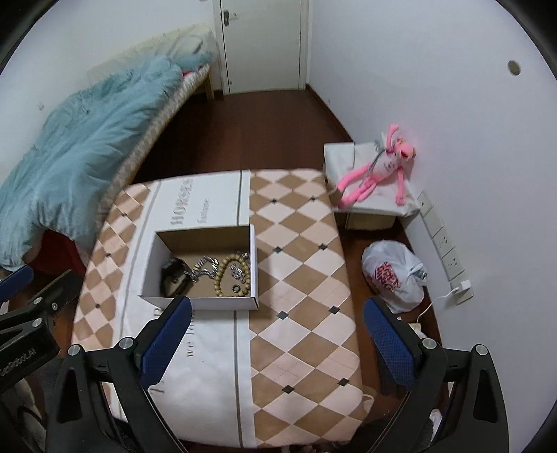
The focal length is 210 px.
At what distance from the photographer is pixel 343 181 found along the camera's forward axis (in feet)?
2.72

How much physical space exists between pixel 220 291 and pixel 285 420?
23.8cm

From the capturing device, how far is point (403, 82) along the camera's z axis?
0.60 metres

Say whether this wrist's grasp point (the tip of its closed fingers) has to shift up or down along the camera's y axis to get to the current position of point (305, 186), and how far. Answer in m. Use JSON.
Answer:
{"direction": "up", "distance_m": 0.153}

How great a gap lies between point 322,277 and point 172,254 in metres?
0.28

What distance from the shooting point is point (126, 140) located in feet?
1.83

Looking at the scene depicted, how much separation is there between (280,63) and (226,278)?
237.9 cm

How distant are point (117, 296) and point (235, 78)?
7.881ft

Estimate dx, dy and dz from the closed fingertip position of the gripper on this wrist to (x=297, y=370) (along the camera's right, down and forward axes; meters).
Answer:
(0.029, 0.162, 0.147)

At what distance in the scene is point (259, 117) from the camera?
1.61 meters

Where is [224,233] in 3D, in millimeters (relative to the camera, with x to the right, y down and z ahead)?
(-88, -6, 351)

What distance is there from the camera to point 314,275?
0.36 m

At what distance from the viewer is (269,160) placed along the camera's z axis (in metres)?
1.26

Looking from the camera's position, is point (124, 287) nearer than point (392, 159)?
Yes

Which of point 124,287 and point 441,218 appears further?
point 441,218

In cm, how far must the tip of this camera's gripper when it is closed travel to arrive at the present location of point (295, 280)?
23.4

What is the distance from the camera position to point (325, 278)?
1.177ft

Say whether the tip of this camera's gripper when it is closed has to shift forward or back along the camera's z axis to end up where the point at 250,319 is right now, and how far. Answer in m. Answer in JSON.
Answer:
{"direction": "forward", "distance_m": 0.193}

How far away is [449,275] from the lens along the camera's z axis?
0.56 meters

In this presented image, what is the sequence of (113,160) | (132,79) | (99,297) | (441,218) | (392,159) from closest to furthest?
(99,297)
(113,160)
(441,218)
(392,159)
(132,79)

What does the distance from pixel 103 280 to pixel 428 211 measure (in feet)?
3.35

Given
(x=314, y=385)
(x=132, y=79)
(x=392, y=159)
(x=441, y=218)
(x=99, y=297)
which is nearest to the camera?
(x=314, y=385)

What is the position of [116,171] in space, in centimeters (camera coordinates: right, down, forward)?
(-53.4, -21.9, 54.5)

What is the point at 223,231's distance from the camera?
1.138 ft

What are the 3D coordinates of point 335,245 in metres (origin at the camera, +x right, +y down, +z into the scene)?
(0.111, 0.016, 0.395)

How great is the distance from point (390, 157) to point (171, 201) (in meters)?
0.80

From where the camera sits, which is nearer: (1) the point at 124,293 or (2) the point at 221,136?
(1) the point at 124,293
